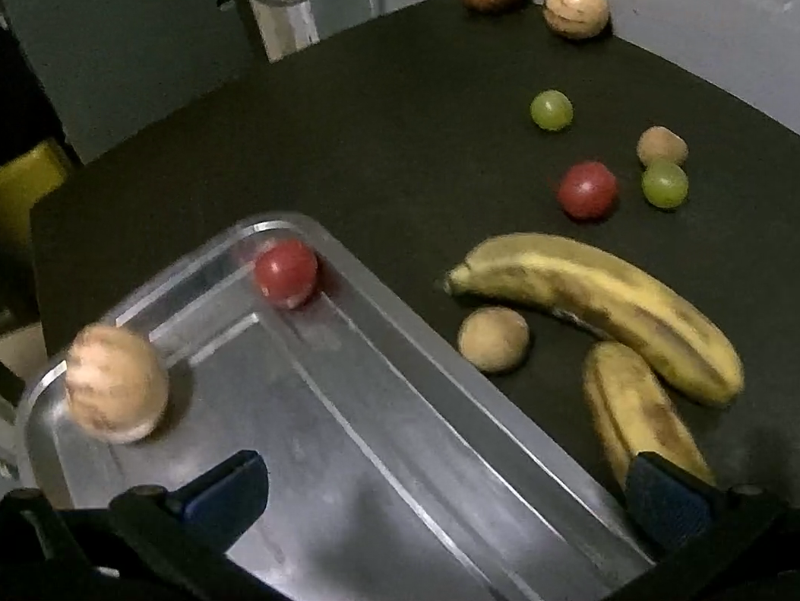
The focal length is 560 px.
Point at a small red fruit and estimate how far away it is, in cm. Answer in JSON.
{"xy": [286, 272], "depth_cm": 26.0}
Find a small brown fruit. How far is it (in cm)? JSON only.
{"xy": [493, 338], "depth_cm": 22.8}
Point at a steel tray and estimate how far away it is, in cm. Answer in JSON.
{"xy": [366, 440], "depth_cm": 23.3}
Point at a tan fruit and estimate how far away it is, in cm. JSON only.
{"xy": [115, 383], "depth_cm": 21.0}
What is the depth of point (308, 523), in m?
0.21
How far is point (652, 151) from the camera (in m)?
0.29
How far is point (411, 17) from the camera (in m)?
0.47
